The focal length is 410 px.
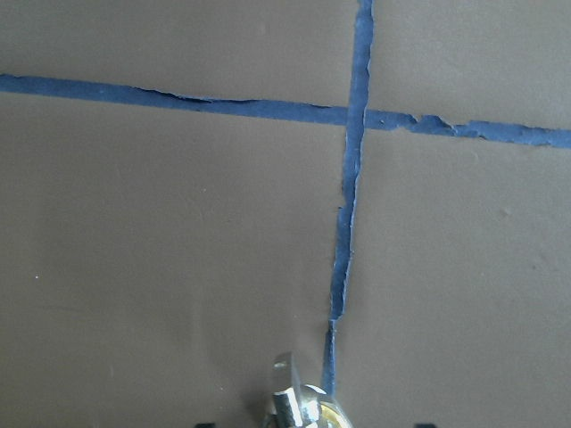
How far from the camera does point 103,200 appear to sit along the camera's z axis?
0.21 meters

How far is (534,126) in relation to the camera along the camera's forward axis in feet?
0.71

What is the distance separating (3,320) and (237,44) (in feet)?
0.62

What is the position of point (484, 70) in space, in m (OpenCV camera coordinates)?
(0.105, -0.077, 0.218)

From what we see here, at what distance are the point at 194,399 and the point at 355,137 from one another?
157 millimetres

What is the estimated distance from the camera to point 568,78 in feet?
0.71

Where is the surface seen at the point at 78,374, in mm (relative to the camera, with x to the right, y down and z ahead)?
(-105, 80, 209)

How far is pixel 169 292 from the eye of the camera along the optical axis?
0.694ft

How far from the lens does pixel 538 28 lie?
21.9 centimetres

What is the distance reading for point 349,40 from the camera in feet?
0.72

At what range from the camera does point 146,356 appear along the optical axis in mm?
210

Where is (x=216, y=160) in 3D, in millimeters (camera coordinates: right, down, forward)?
(-36, -29, 216)

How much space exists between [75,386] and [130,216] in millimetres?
90

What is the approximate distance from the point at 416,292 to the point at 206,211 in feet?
0.38

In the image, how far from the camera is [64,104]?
0.22m

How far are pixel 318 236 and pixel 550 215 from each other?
0.12 m

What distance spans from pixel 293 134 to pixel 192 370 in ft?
0.43

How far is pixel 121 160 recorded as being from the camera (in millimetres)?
217
